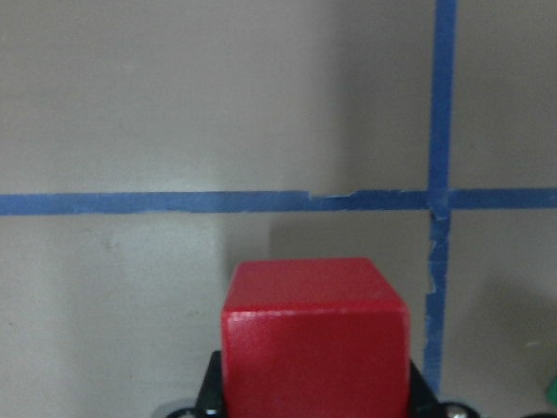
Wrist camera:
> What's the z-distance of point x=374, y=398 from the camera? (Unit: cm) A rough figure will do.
11 cm
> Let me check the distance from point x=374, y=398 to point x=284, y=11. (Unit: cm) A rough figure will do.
17 cm
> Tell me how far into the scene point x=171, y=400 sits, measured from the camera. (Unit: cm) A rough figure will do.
22 cm
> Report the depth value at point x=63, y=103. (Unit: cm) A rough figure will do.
20 cm
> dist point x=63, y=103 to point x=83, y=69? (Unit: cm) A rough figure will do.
2 cm
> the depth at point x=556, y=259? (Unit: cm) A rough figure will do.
22 cm
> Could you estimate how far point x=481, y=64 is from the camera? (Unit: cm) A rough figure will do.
21 cm
